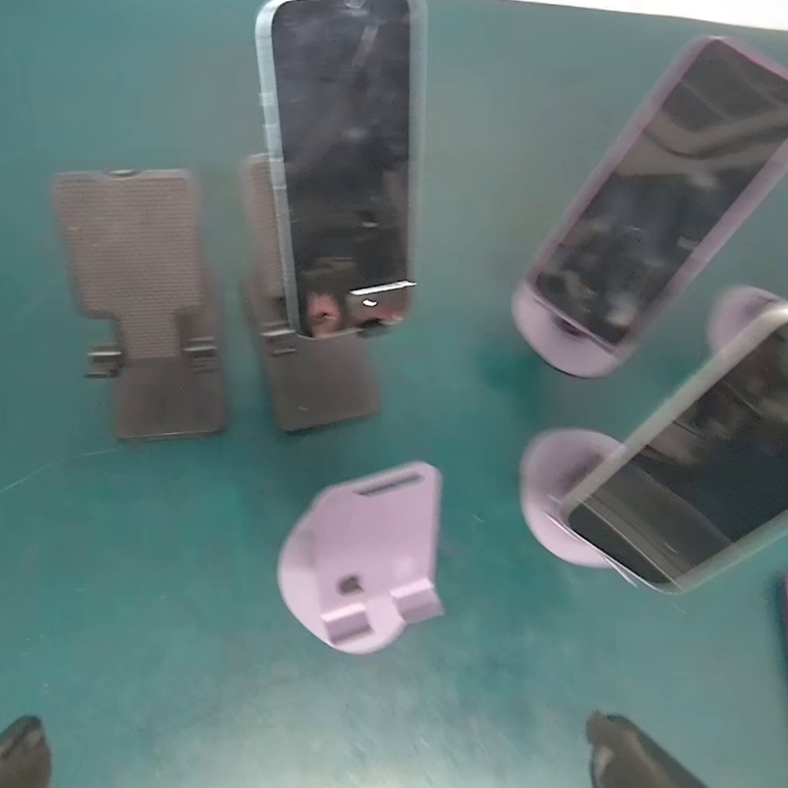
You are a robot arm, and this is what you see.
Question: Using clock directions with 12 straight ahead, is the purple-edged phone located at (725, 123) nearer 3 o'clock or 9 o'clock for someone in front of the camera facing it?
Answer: 9 o'clock.

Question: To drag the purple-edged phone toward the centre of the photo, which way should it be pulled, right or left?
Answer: Left.

